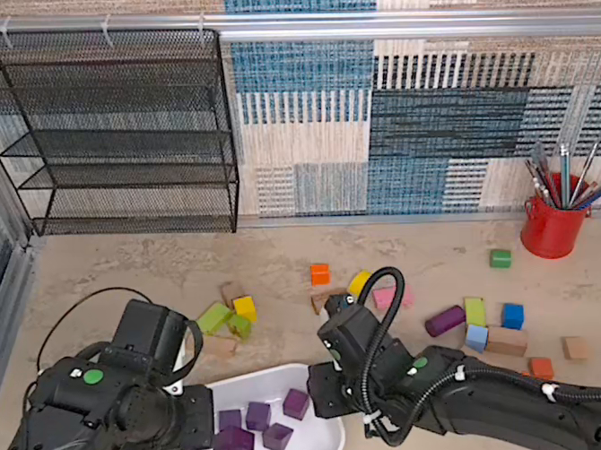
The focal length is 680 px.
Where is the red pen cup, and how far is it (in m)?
(551, 233), 1.168 m
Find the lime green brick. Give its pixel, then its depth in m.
(214, 316), 1.088 m
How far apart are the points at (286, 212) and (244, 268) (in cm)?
15.1
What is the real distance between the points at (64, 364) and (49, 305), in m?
0.600
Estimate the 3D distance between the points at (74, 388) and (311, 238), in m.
0.708
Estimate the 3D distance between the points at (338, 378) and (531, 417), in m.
0.295
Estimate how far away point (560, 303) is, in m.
1.116
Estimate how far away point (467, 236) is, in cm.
121.9
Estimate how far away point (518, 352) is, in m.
1.037
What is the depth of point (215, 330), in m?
1.078
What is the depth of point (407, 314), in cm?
110.5
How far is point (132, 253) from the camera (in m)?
1.193
